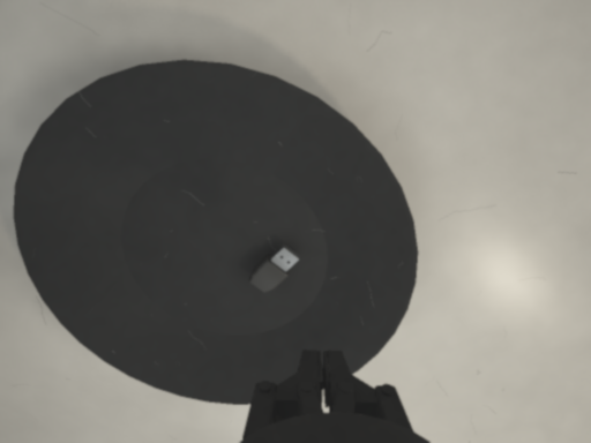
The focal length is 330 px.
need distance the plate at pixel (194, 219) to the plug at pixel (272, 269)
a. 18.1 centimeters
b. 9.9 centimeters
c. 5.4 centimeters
c
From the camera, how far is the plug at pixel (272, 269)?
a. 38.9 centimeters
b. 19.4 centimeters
b
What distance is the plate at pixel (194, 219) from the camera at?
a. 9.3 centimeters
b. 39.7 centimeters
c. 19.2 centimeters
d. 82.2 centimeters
c
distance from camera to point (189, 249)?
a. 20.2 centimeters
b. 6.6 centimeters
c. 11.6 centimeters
a
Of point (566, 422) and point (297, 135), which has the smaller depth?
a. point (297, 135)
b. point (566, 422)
a
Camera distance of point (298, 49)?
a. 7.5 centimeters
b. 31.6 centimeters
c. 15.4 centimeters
c
